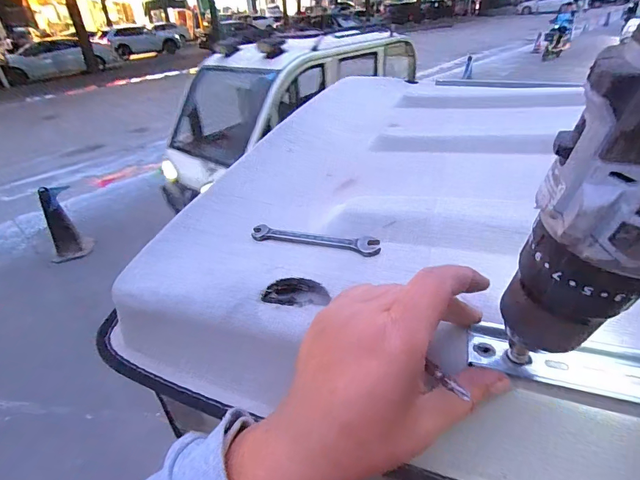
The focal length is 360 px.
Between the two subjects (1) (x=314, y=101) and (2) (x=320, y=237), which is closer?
(2) (x=320, y=237)

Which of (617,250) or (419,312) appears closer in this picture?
(617,250)

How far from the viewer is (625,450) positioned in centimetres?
19.8

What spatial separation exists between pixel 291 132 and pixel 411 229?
0.30 meters

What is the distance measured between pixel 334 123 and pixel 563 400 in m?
0.48

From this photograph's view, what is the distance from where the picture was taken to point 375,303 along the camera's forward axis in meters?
0.20

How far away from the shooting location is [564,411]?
205 mm

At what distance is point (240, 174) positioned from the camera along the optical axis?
0.44 metres

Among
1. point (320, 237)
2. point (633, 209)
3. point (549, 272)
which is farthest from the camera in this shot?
point (320, 237)

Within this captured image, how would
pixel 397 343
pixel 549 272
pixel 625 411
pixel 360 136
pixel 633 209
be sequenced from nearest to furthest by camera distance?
pixel 633 209
pixel 549 272
pixel 397 343
pixel 625 411
pixel 360 136

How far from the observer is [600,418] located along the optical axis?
20.1 cm

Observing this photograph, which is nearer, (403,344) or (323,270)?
(403,344)

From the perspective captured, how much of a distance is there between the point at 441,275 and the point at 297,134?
0.41m

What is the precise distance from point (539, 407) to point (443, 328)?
0.07m

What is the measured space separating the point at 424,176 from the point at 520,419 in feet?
0.98

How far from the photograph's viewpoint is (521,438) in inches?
8.22

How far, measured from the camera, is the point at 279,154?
49.4 centimetres

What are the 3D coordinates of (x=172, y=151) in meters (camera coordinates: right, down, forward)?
(-1.069, -0.640, 2.642)

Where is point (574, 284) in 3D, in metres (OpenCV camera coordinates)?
(0.103, 0.018, 0.147)

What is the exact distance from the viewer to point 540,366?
0.694ft

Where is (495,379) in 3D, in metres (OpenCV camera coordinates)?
(0.096, 0.076, 0.199)

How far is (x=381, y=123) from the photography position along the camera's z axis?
60.6cm

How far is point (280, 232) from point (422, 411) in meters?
0.20
